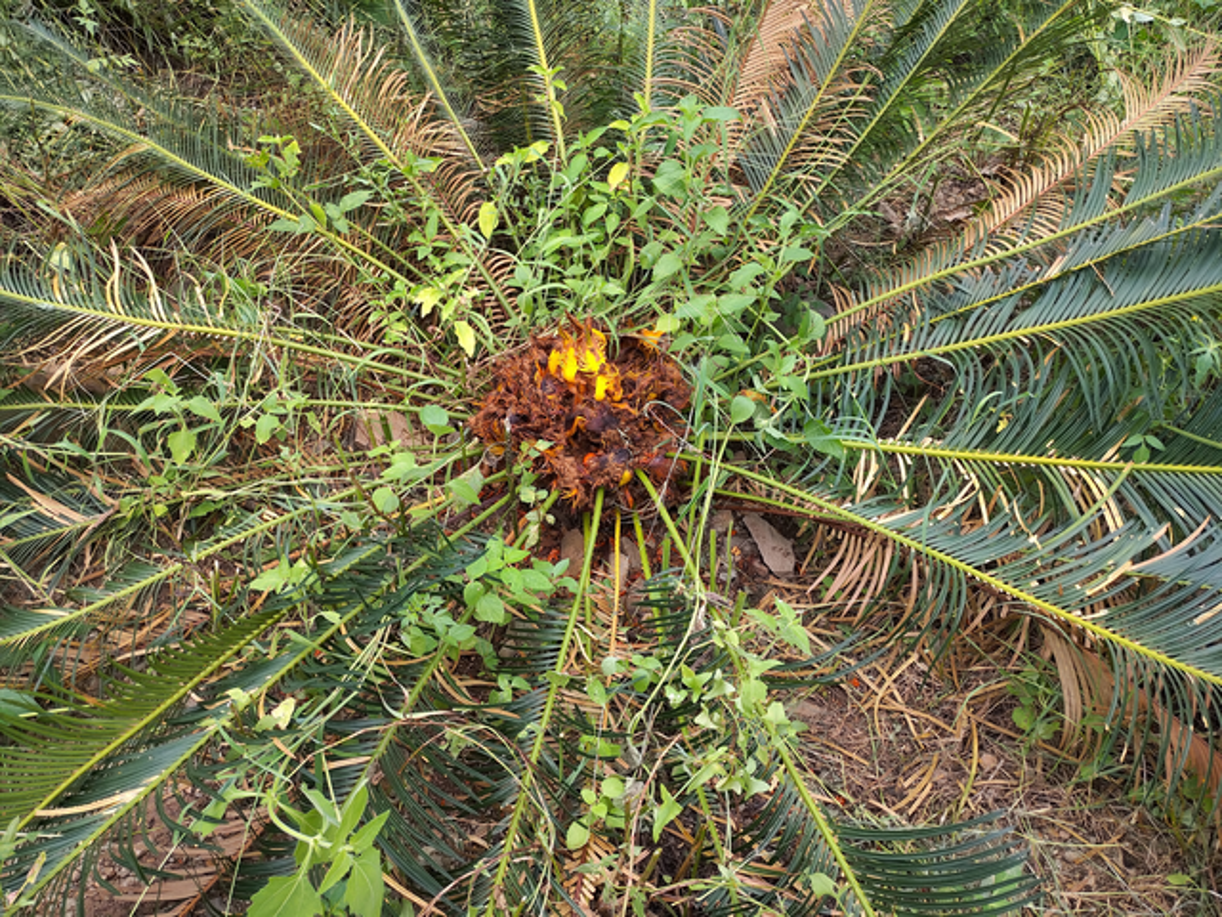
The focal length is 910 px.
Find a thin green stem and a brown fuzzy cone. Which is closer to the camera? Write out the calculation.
Thin green stem: pixel (545, 713), depth ≈ 109.6 cm
Brown fuzzy cone: pixel (587, 407), depth ≈ 138.6 cm
Compare the depths: 109.6 < 138.6
Closer to the camera: thin green stem
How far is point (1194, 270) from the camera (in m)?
1.204
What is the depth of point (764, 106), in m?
1.567
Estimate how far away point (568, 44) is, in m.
1.625
